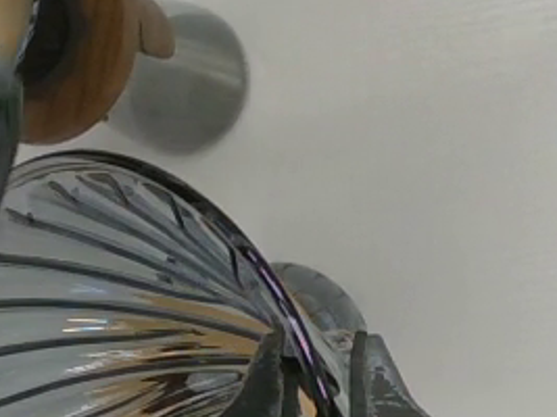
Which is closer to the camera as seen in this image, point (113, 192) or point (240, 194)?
point (113, 192)

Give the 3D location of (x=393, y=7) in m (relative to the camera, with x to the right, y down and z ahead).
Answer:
(0.064, -0.111, 0.455)

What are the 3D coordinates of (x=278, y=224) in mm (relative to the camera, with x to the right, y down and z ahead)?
(1, 9, 474)

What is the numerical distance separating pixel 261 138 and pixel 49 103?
14.7 centimetres

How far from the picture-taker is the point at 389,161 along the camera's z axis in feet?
1.478

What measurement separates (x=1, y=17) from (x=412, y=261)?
0.798 ft

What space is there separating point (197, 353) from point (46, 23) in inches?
8.34

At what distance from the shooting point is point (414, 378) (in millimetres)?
438

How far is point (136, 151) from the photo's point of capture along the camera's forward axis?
515 mm

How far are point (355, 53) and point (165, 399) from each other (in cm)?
32.0

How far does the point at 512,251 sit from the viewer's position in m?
0.421

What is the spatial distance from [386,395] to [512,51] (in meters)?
0.354

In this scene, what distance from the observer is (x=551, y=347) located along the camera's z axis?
1.347ft

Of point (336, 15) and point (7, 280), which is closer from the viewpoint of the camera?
point (7, 280)

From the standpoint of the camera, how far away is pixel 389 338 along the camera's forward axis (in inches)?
17.51

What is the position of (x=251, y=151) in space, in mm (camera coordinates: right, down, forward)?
(-15, -33, 483)

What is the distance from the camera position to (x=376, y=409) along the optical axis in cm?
10.3

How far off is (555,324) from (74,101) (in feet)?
0.850

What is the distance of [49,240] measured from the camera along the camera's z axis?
17.4 cm

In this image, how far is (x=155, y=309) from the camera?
0.579 feet
